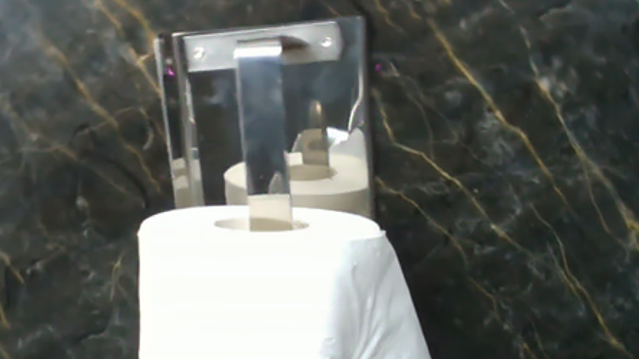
Estimate depth: the spot at pixel x=212, y=58.
[A] 15.4 cm [B] 7.3 cm [C] 32.5 cm
[C]

So how far away from us is the spot at pixel x=72, y=154 in this picture?
[A] 11.1 cm [B] 19.4 cm [C] 6.3 cm [D] 33.9 cm
[D]

Need depth of the spot at pixel x=36, y=302 from the camera.
[A] 18.1 cm [B] 35.3 cm
[B]

